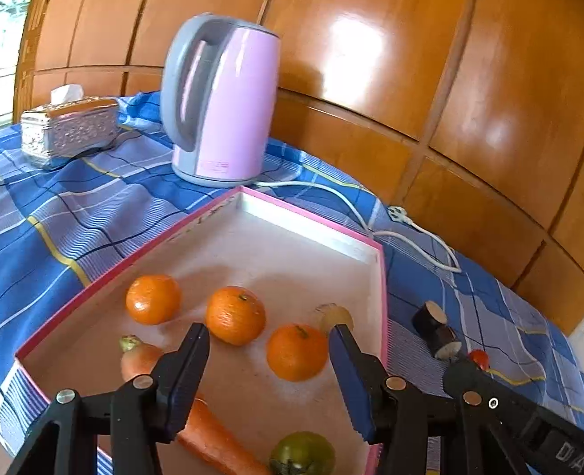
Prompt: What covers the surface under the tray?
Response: A blue patterned cloth covers it.

Prompt: Are the camera and the pink-rimmed tray near column 382, row 285 less than 0.3 meters apart?
Response: yep

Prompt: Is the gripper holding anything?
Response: No, its black fingers are open with nothing gripped between them.

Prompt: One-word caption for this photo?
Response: Produce

Prompt: What distance separates the carrot near column 221, row 440 from the camera?
Response: 0.095 meters

